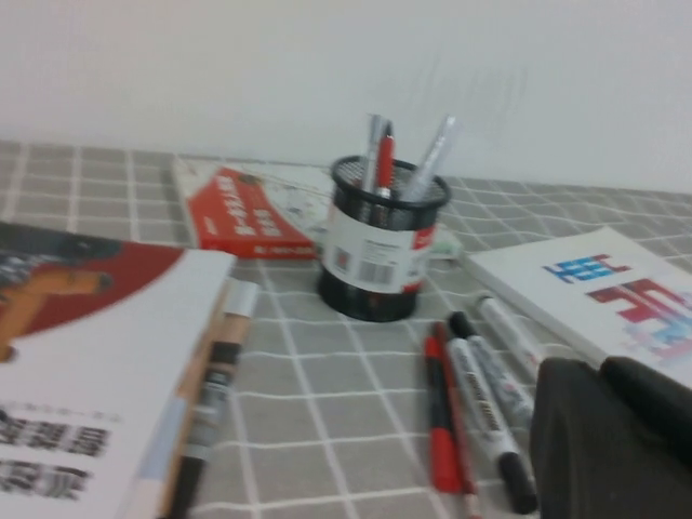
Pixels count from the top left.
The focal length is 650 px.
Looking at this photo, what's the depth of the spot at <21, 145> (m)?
0.663 meters from the camera.

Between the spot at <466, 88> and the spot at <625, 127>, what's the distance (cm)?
Roughly 24.0 centimeters in a straight line.

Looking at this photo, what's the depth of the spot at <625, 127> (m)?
The camera is 0.858 meters from the spot at <625, 127>.

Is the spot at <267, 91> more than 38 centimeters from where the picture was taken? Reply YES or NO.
YES

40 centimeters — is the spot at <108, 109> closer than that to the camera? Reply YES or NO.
NO

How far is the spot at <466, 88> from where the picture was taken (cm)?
Around 77.2 centimeters.

